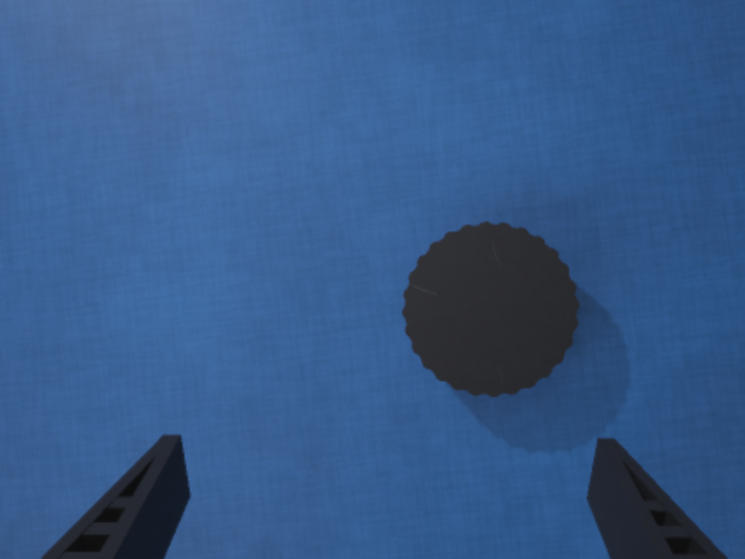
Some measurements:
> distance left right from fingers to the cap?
2.9 centimeters right
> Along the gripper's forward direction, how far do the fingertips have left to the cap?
7.6 centimeters
